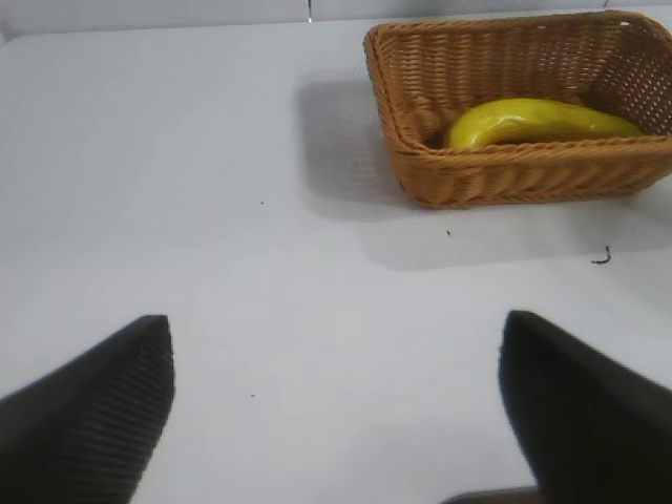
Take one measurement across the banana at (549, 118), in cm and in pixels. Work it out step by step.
True span: about 13.9 cm
Opposite edges: (450, 127), (611, 114)
Span in pixels = sqrt((611 - 450)^2 + (127 - 114)^2) = 162 px
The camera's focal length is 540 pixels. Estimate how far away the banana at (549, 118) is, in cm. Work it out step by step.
Depth = focal length * true span / span in pixels = 540 * 13.9 / 162 = 46.3 cm
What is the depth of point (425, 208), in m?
0.435
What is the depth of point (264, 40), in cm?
58.4
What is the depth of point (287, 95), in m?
0.526
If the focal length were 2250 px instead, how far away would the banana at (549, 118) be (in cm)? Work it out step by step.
Depth = focal length * true span / span in pixels = 2250 * 13.9 / 162 = 193.1 cm
